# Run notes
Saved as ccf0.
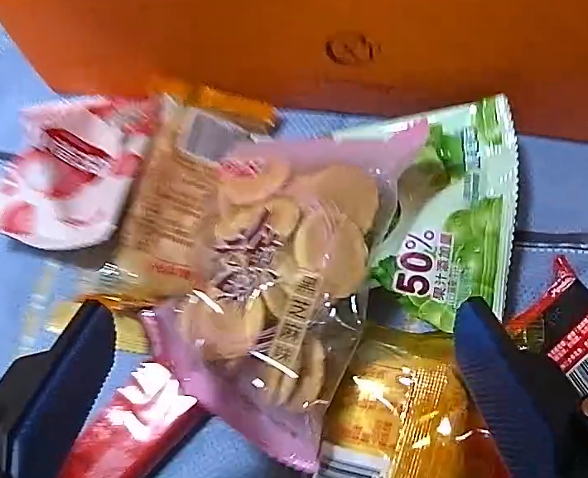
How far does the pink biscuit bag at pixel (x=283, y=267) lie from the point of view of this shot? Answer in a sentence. From the viewpoint of this photo, the pink biscuit bag at pixel (x=283, y=267) is 14.8 cm away.
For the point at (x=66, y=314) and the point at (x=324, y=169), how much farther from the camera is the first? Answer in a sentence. From the viewpoint, the point at (x=66, y=314) is farther than the point at (x=324, y=169) by approximately 4.0 cm.
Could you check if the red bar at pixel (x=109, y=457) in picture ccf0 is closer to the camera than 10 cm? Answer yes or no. no
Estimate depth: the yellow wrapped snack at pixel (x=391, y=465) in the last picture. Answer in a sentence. The z-distance from the camera to the yellow wrapped snack at pixel (x=391, y=465) in the last picture is 13.8 cm.
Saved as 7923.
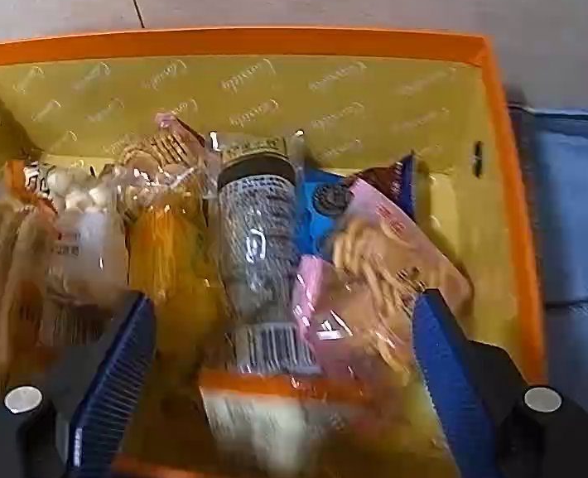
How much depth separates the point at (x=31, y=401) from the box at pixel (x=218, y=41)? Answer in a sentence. The box at pixel (x=218, y=41) is more remote from the camera than the point at (x=31, y=401) by 18.1 cm.
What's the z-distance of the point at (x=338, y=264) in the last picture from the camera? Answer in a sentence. The point at (x=338, y=264) in the last picture sits 22.1 cm from the camera.
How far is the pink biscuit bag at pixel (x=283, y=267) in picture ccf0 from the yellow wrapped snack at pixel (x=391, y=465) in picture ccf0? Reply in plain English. Straight-line distance, the pink biscuit bag at pixel (x=283, y=267) in picture ccf0 to the yellow wrapped snack at pixel (x=391, y=465) in picture ccf0: 6.8 cm.
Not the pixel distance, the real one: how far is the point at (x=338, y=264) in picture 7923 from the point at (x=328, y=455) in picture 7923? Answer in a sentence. The Euclidean distance from the point at (x=338, y=264) in picture 7923 to the point at (x=328, y=455) in picture 7923 measures 8.2 cm.
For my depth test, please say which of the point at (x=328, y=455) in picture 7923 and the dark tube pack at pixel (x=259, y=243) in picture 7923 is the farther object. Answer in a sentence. Between the point at (x=328, y=455) in picture 7923 and the dark tube pack at pixel (x=259, y=243) in picture 7923, the one lying at greater depth is the dark tube pack at pixel (x=259, y=243) in picture 7923.
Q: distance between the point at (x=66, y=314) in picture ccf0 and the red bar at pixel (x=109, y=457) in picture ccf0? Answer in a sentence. The 3D distance between the point at (x=66, y=314) in picture ccf0 and the red bar at pixel (x=109, y=457) in picture ccf0 comes to 6.5 cm.
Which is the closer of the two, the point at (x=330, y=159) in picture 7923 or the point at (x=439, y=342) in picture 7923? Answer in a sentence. Of the point at (x=330, y=159) in picture 7923 and the point at (x=439, y=342) in picture 7923, the lower depth value goes to the point at (x=439, y=342) in picture 7923.
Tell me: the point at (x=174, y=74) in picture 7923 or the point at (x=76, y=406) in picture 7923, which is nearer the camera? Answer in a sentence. Checking the point at (x=174, y=74) in picture 7923 against the point at (x=76, y=406) in picture 7923, the one with less depth is the point at (x=76, y=406) in picture 7923.
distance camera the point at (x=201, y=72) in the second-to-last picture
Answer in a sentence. The point at (x=201, y=72) in the second-to-last picture sits 21.1 cm from the camera.
